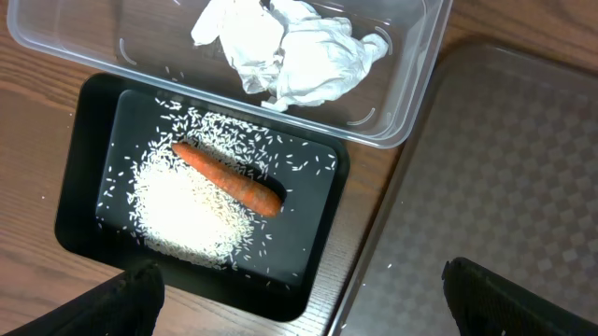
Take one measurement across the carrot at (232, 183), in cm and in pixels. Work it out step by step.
Real size ≈ 12.6 cm
Edges: (174, 151), (278, 209)
Size in pixels = sqrt((278 - 174)^2 + (209 - 151)^2) = 119 px
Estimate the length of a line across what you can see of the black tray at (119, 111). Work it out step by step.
Real size ≈ 27.9 cm
Edges: (68, 161), (327, 235)
Size in pixels = sqrt((327 - 68)^2 + (235 - 161)^2) = 269 px
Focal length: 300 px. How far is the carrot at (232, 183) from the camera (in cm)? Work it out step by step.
Depth = focal length * real size / size in pixels = 300 * 12.6 / 119 = 31.8 cm
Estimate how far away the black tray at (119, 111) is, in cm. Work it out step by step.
Depth = focal length * real size / size in pixels = 300 * 27.9 / 269 = 31.1 cm
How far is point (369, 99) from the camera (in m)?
0.31
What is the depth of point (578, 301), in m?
0.30
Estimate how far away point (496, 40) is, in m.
0.29
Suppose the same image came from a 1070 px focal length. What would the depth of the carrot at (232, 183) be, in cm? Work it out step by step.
Depth = focal length * real size / size in pixels = 1070 * 12.6 / 119 = 113.3 cm
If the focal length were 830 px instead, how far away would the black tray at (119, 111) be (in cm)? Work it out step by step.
Depth = focal length * real size / size in pixels = 830 * 27.9 / 269 = 86.1 cm
